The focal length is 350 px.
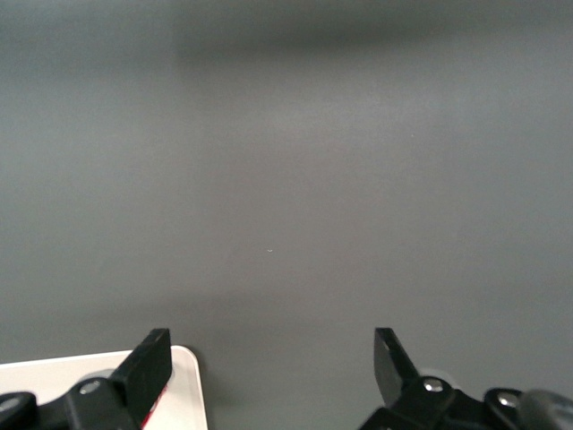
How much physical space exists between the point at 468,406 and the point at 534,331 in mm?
581

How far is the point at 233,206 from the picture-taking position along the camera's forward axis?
20.44 inches

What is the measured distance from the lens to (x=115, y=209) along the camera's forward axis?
1.693 ft

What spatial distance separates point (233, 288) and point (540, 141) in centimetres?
52.1

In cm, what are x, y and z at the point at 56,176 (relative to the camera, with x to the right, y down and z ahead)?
(-34.9, -5.8, 51.0)

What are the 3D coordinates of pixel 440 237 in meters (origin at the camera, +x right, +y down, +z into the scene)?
(0.230, 0.034, 0.529)

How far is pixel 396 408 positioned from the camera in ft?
0.281

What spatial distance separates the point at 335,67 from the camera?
50.7cm

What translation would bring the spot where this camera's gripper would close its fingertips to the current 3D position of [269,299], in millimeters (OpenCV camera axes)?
(-23, 76, 375)

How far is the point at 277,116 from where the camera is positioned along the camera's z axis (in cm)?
51.1

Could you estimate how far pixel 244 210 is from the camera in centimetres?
52.0

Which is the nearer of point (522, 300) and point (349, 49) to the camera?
point (349, 49)

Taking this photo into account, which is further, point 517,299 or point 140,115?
point 517,299

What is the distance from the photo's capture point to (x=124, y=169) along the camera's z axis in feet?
1.679

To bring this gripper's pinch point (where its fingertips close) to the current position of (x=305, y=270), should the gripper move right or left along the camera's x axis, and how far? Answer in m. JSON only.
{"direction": "right", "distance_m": 0.033}

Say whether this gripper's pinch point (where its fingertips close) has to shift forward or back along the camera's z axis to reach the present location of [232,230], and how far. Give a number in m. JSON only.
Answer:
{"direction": "forward", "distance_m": 0.367}

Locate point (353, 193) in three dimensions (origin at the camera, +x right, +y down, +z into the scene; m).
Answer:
(0.094, -0.034, 0.522)

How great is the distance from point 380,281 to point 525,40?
0.420m

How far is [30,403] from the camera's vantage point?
0.098m

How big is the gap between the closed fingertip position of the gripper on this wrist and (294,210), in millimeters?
372

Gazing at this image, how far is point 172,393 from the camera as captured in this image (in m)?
0.532

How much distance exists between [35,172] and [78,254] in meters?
0.137

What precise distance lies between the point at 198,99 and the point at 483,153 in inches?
17.22

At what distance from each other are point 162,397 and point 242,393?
4.85 inches
